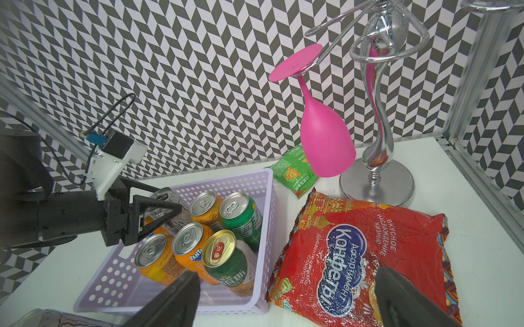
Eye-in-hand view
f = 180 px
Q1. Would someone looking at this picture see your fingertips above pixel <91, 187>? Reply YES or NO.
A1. NO.

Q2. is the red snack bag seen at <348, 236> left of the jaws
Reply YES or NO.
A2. NO.

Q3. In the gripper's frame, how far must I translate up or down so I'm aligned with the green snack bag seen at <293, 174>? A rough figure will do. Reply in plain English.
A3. In gripper coordinates, the vertical correction needed to align with the green snack bag seen at <293, 174> is 5 inches down.

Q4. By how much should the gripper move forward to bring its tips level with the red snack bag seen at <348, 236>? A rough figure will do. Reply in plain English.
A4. Moving straight along its axis, the tool tip reaches the level of the red snack bag seen at <348, 236> after 6 inches.

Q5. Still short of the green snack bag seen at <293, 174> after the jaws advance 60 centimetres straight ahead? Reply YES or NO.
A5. NO.

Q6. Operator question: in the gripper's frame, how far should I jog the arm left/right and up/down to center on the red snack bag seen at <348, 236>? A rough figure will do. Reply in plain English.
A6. The in-plane displacement from the gripper axis to the red snack bag seen at <348, 236> amounts to 4 inches right and 5 inches down.

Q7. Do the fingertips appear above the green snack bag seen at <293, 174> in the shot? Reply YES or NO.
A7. NO.

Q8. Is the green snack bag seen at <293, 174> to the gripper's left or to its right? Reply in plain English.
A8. To reach the green snack bag seen at <293, 174>, the hand has to go right.

